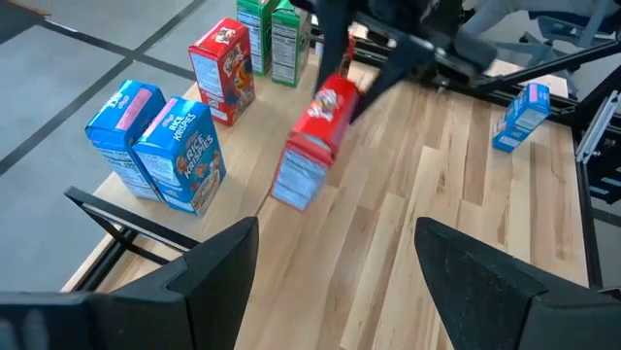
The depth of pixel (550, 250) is 553 millimetres.
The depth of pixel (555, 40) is 2080 millimetres.
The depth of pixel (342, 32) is 247 millimetres.
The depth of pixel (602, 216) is 1649 millimetres.
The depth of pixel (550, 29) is 1917 millimetres.
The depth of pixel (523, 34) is 2382 millimetres.
